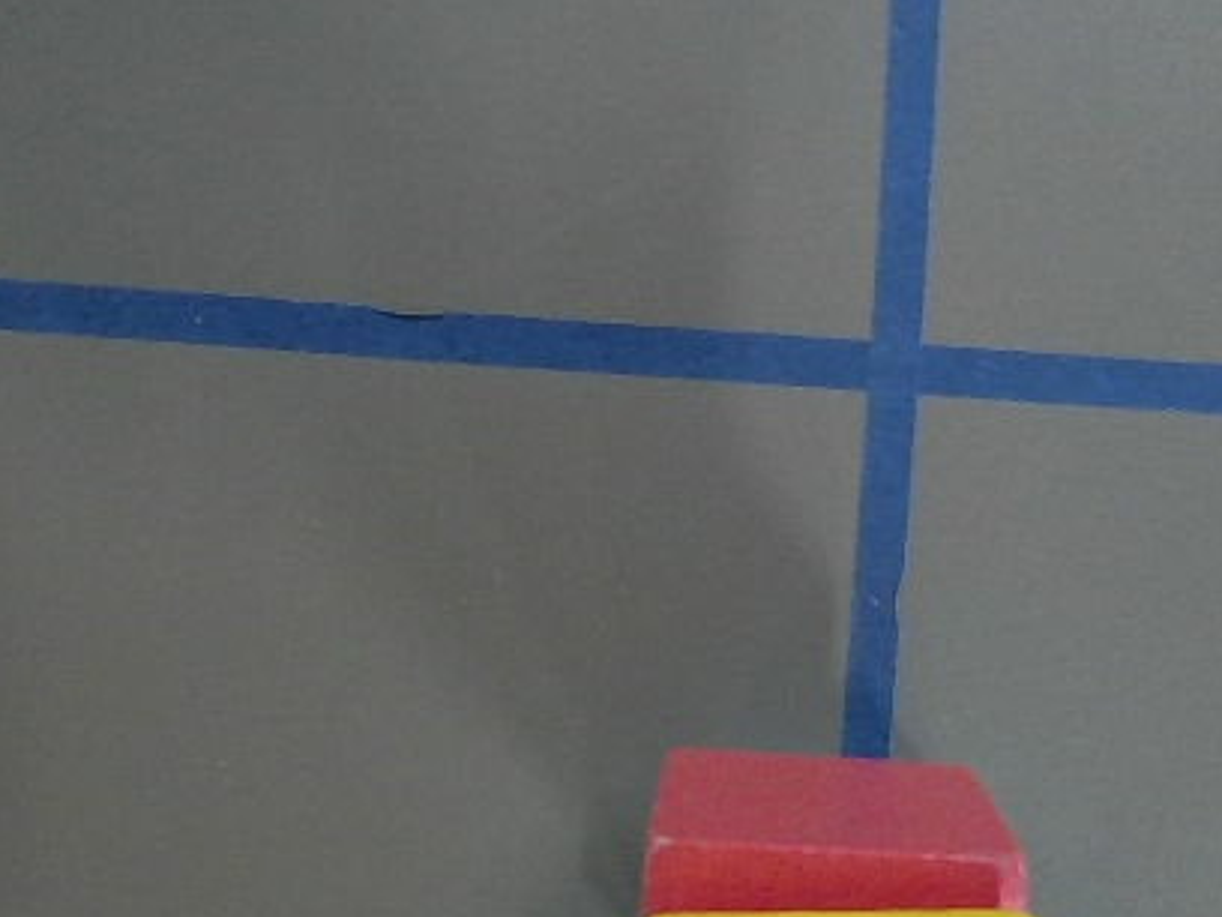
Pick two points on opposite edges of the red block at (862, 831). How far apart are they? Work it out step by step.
Actual size ≈ 5.4 cm
Opposite edges: (650, 833), (1010, 830)
Apparent size = √((1010 − 650)² + (833 − 830)²) = 360 px
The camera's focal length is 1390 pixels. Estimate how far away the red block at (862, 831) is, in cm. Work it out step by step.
Distance from the camera = focal length × actual size ÷ apparent size = 1390 × 5.4 ÷ 360 = 20.9 cm
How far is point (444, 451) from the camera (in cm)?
27.3
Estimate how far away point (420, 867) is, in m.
0.28
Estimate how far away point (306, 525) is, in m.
0.27
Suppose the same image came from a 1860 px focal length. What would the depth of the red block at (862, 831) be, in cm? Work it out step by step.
Distance from the camera = focal length × actual size ÷ apparent size = 1860 × 5.4 ÷ 360 = 27.9 cm
